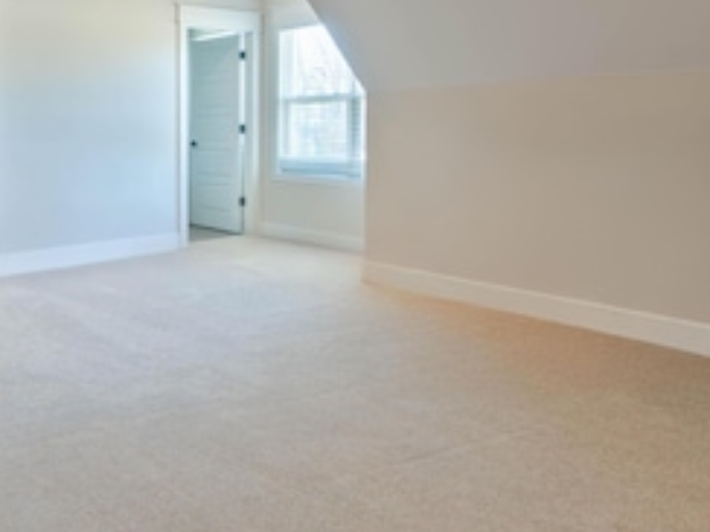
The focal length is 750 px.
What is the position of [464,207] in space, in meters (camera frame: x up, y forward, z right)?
(0.38, 4.92, 0.61)

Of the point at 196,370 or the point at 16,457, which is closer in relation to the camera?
the point at 16,457

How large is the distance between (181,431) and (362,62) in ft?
10.1

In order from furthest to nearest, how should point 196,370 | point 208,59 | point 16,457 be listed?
1. point 208,59
2. point 196,370
3. point 16,457

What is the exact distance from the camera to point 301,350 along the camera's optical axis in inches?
147

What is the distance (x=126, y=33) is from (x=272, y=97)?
1.64 m

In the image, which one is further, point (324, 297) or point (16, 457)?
point (324, 297)

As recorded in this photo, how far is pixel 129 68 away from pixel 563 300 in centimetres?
364

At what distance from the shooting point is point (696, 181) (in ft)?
13.3

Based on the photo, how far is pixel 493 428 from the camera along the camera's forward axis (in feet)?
9.72

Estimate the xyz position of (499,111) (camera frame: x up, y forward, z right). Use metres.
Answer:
(0.93, 4.66, 0.78)

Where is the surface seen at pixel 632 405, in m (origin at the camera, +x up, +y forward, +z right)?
(-0.51, 3.34, 1.01)

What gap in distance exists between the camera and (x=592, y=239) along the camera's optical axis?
445 centimetres

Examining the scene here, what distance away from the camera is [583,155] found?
4.40m

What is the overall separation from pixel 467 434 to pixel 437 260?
7.54ft

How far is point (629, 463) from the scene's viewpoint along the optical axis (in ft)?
9.10

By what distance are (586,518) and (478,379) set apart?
1168 millimetres

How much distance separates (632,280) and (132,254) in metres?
3.61

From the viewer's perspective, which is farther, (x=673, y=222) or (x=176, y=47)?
(x=176, y=47)

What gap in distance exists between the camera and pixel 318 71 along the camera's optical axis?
6648mm

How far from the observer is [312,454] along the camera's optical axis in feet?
8.46

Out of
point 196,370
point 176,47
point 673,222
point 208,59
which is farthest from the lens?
point 208,59

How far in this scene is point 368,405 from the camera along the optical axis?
121 inches
